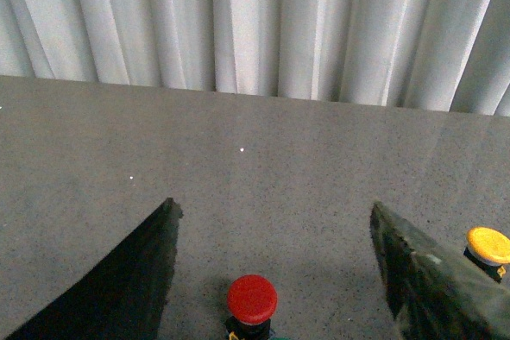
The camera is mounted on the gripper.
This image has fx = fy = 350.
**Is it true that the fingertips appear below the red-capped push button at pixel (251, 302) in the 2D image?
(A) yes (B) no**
B

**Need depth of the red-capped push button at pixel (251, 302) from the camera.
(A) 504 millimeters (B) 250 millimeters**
B

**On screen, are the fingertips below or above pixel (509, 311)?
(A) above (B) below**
A

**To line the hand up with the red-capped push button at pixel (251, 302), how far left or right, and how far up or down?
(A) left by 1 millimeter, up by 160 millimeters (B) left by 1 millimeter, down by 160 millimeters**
B

